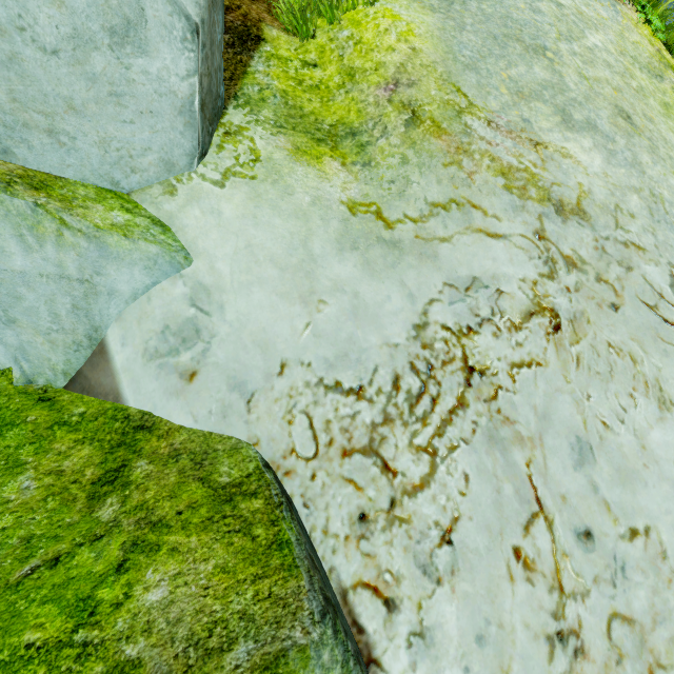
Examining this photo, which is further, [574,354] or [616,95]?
[616,95]

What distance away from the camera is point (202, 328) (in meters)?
1.85

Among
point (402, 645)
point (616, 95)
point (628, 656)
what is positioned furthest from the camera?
point (616, 95)

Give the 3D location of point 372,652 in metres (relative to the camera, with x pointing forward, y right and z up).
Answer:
(1.59, 0.17, -1.49)

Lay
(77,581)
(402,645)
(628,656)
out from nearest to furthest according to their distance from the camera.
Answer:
1. (77,581)
2. (402,645)
3. (628,656)

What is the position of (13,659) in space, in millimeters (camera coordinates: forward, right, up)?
(1051, -1010, -1006)

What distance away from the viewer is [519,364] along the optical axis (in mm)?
2084

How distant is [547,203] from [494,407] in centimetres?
152

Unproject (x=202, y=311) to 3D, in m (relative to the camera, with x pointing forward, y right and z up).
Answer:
(1.86, -0.74, 0.14)

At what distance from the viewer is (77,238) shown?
160cm

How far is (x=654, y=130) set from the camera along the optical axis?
3.06 metres

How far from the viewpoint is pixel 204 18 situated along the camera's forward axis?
1.69 meters

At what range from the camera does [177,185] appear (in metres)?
1.98

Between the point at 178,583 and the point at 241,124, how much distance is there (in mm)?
2490

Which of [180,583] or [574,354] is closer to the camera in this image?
[180,583]

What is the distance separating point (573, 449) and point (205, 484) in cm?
206

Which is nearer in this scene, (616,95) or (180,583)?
(180,583)

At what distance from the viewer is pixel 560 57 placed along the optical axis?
3029mm

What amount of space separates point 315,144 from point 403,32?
1314 millimetres

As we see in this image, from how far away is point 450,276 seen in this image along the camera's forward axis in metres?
2.17

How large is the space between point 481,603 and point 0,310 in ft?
9.01

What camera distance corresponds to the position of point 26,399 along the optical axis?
169cm

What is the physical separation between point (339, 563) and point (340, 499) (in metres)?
0.29
